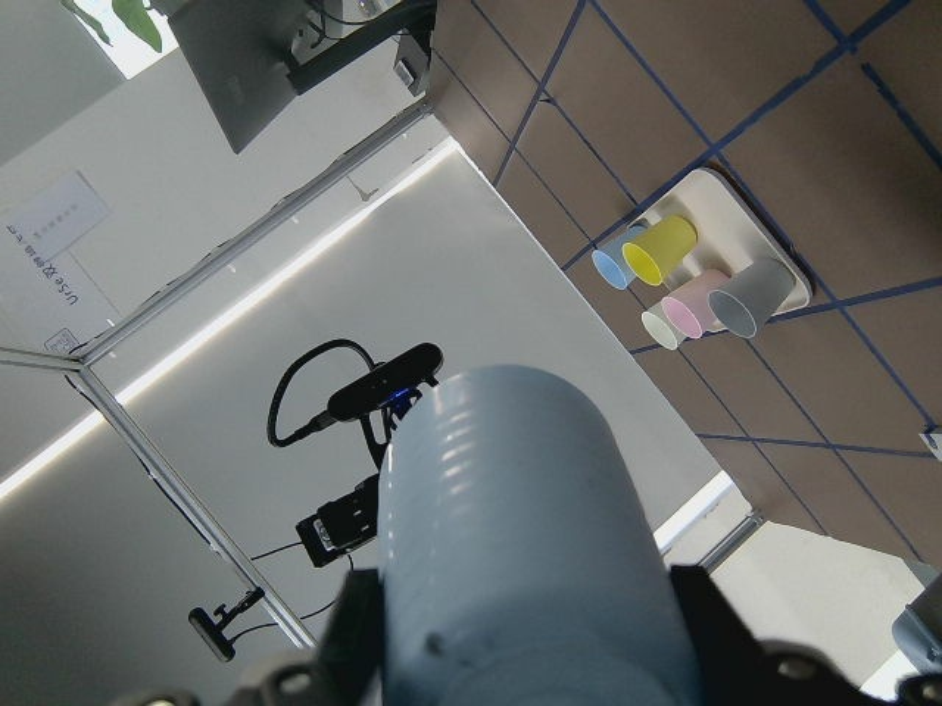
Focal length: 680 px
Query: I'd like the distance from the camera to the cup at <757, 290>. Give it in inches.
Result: ~32.9 in
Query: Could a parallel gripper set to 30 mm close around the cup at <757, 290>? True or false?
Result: false
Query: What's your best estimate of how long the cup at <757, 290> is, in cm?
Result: ~10.3 cm
